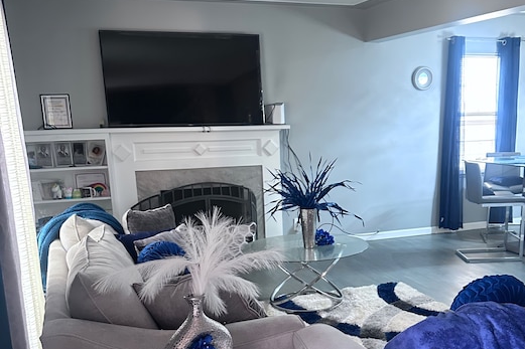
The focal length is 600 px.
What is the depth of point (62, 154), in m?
5.633
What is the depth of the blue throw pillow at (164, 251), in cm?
309.2
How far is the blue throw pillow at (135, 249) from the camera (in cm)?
378.4
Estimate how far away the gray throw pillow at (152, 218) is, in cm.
450.4
